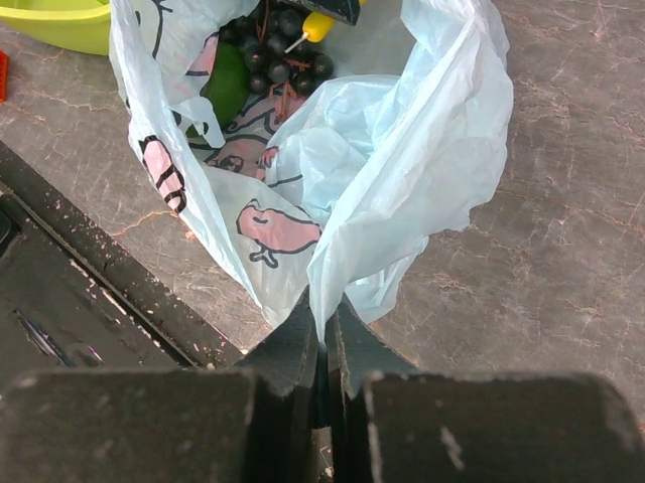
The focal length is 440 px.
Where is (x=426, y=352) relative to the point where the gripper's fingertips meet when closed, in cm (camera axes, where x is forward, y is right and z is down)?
(12.4, 6.5, 5.3)

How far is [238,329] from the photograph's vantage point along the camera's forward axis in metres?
0.31

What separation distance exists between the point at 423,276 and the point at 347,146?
0.334 ft

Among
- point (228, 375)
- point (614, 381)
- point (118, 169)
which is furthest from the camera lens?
point (118, 169)

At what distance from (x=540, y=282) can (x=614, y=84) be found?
14.9cm

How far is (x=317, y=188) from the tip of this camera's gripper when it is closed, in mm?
108

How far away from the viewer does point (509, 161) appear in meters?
0.29

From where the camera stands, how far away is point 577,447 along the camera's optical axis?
3.0 centimetres

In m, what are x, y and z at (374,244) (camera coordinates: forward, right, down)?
(0.122, 0.015, 0.001)

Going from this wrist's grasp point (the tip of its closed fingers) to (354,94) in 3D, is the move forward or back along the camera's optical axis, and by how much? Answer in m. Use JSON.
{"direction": "forward", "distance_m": 0.106}

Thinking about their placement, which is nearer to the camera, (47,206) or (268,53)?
(268,53)

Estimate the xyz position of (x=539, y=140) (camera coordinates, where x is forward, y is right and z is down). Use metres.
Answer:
(0.293, 0.148, -0.069)

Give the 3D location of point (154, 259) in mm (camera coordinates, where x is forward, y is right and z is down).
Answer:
(350, -134, 14)

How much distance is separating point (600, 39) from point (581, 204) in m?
0.13

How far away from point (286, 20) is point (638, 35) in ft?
0.81

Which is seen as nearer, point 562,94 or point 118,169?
point 562,94

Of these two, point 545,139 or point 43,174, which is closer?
point 545,139

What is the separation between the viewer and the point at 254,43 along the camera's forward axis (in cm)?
33.6

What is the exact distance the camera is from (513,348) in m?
0.26

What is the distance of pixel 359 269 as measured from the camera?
0.392 ft

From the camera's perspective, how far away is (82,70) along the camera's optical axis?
0.44m

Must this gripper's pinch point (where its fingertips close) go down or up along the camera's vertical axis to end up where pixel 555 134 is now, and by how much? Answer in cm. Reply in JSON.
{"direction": "up", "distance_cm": 9.0}

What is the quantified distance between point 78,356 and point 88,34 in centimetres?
26.9

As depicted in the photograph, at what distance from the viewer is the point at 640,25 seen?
0.30m

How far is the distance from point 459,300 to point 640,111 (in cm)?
17.3

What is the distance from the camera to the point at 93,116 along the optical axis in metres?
0.42

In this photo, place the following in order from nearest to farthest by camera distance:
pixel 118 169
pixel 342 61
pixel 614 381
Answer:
pixel 614 381 < pixel 342 61 < pixel 118 169
